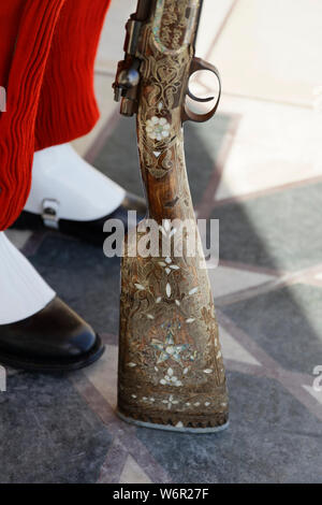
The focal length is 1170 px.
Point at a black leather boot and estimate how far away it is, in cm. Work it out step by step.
Pixel: (81, 227)
Edges: (11, 227), (145, 213)
Apparent size = √((145 - 11)² + (227 - 213)²) = 135 px
True size ≈ 18.0 cm
Distance = focal length × true size / apparent size = 1170 × 18.0 / 135 = 156.0 cm
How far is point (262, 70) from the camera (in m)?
2.08
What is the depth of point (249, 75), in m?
2.05
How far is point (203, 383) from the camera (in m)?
1.25
